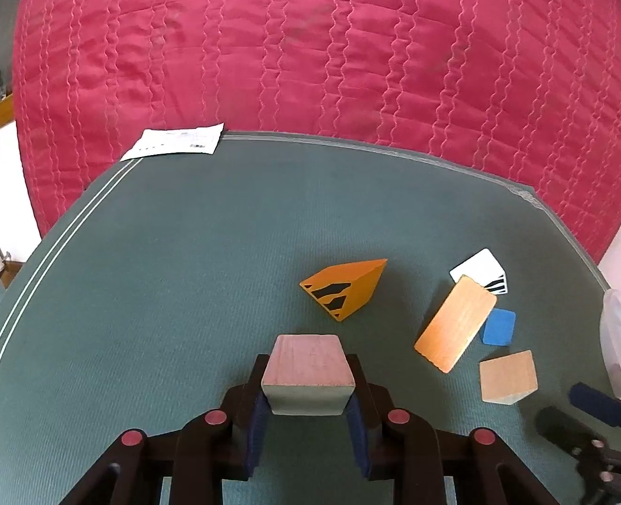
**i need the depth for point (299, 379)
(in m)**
0.093

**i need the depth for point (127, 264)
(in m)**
0.196

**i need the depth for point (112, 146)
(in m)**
0.435

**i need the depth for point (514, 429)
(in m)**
0.125

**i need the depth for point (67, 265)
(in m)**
0.186

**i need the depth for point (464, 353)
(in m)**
0.169

